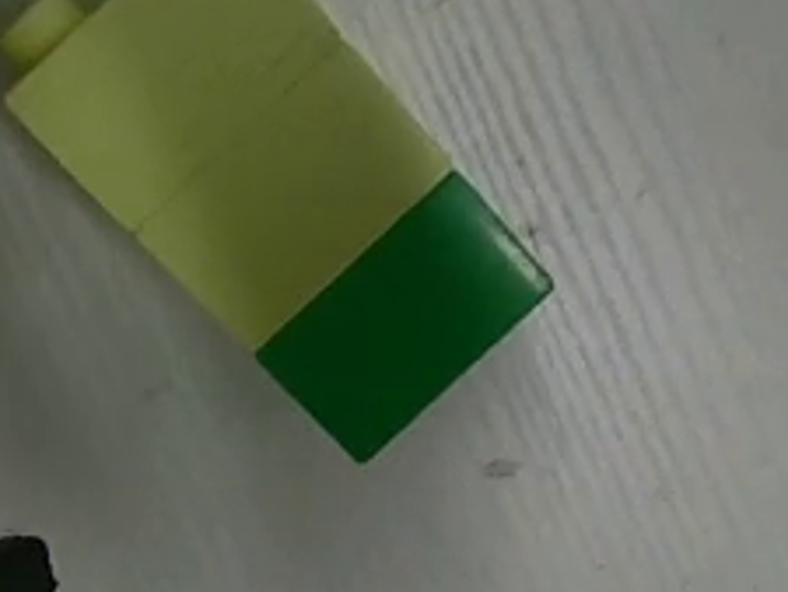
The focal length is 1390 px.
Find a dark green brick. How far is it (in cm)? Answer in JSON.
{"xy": [446, 285], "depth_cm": 16.1}
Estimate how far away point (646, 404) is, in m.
0.208
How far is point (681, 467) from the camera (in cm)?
21.3
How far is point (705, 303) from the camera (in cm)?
20.6
